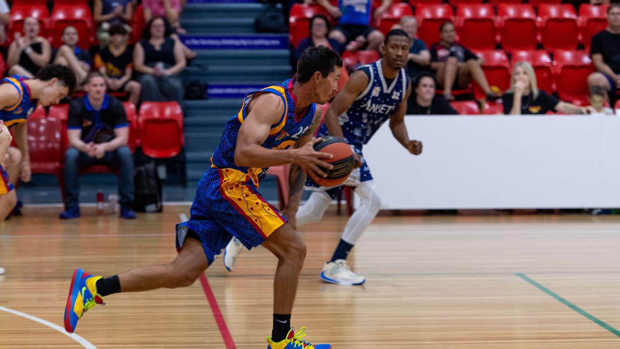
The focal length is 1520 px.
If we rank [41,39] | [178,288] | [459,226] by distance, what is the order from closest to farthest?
1. [178,288]
2. [459,226]
3. [41,39]

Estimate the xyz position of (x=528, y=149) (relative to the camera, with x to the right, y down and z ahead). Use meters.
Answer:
(2.42, -0.28, 16.81)

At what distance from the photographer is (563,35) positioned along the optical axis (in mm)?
22531

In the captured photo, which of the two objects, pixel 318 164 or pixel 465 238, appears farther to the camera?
pixel 465 238

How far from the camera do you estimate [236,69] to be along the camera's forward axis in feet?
72.0

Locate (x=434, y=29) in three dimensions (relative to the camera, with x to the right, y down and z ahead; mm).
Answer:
(1805, -2093, 21969)

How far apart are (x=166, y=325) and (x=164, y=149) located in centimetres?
1037

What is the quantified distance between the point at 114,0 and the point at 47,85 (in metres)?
9.76

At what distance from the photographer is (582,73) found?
826 inches

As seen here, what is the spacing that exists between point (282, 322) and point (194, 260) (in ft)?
1.75

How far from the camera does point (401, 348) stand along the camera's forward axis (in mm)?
7762

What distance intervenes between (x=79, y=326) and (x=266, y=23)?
14.6 m

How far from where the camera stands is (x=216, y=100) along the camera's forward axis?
2106 cm

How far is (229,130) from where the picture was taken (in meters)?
7.29

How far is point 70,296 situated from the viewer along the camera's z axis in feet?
24.8

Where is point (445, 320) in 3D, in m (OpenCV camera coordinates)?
(0.79, 0.85, 8.80)

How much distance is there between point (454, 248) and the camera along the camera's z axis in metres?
13.3

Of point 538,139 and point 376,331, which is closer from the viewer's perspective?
point 376,331

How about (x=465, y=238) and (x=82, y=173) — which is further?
(x=82, y=173)

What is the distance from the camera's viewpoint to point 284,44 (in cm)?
2291

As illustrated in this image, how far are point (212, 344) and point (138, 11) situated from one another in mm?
14457

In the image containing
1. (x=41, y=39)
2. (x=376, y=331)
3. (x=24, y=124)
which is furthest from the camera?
(x=41, y=39)

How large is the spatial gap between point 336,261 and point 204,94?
407 inches
